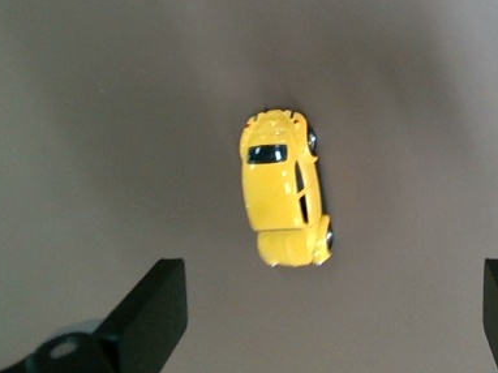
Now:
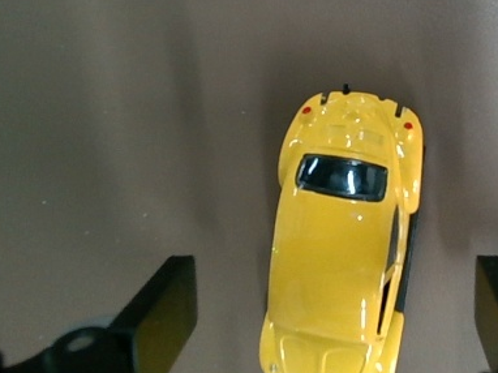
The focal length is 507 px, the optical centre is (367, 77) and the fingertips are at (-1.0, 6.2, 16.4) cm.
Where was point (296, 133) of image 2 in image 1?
[244, 138]
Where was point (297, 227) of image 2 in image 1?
[256, 185]
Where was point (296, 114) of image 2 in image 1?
[244, 127]
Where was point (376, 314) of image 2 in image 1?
[299, 213]
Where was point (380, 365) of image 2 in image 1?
[318, 243]
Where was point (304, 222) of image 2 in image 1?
[256, 180]
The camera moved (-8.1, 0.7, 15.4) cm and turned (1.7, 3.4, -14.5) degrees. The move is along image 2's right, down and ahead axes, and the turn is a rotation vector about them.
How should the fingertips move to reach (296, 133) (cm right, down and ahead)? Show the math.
In image 1: (244, 138)
Lens distortion: small
Corrected for the turn = (244, 138) rotated by (-1.7, -3.4, 14.5) degrees = (198, 117)
Shift in x = 198 − 296 = -98 px
Pixels from centre = 198 − 367 = -169 px
Depth = (focal length × move right − pixels from centre × move ahead) ÷ shift = (507 × (-8.1) − (-169) × 15.4) ÷ (-98) = (-4106.7 − (-2602.6)) ÷ (-98) = -1504.1 ÷ (-98) = 15.3 cm
Right of the camera = (x − centre x) × depth ÷ focal length = (296 − 367) × 15.3 ÷ 507 = -2.1 cm
Down from the camera = (y − centre y) × depth ÷ focal length = (133 − 77) × 15.3 ÷ 507 = 1.7 cm
From the fingertips = (right, down, depth) − fingertips = (-2.1, 1.7, 15.3) − (-1.0, 6.2, 16.4) = (-1.1, -4.5, -1.1) cm
Between the fingers? no
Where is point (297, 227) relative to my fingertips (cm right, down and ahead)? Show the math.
In image 1: (256, 185)
Lens distortion: small
Corrected for the turn = (256, 185) rotated by (-1.7, -3.4, 14.5) degrees = (197, 167)
Shift in x = 197 − 297 = -100 px
Pixels from centre = 197 − 367 = -170 px
Depth = (focal length × move right − pixels from centre × move ahead) ÷ shift = (507 × (-8.1) − (-170) × 15.4) ÷ (-100) = (-4106.7 − (-2618)) ÷ (-100) = -1488.7 ÷ (-100) = 14.9 cm
Right of the camera = (x − centre x) × depth ÷ focal length = (297 − 367) × 14.9 ÷ 507 = -2.1 cm
Down from the camera = (y − centre y) × depth ÷ focal length = (227 − 77) × 14.9 ÷ 507 = 4.4 cm
From the fingertips = (right, down, depth) − fingertips = (-2.1, 4.4, 14.9) − (-1.0, 6.2, 16.4) = (-1.1, -1.8, -1.5) cm
Between the fingers? no
